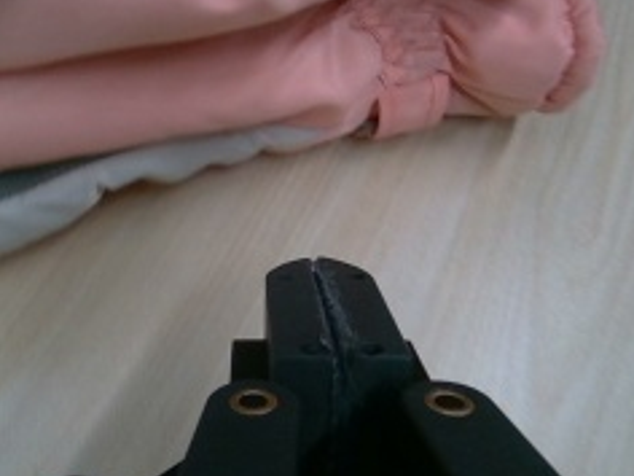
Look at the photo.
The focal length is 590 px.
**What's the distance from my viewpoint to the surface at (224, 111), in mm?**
Close to 134 millimeters.

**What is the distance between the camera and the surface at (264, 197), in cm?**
It's about 16.3 centimeters away.

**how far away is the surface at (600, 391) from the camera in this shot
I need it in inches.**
Close to 6.2 inches.

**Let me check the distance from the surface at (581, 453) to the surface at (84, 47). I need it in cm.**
I get 14.8 centimeters.

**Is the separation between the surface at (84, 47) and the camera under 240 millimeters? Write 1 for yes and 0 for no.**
1

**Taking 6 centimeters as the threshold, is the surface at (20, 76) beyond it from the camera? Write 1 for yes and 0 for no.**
1

